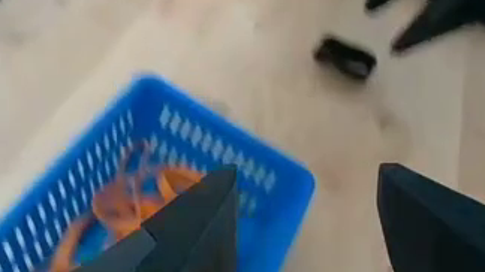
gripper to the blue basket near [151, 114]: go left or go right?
left
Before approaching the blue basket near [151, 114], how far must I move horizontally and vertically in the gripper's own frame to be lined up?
0.075 metres left and 0.042 metres down
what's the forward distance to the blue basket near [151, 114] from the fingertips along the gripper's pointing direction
0.163 metres
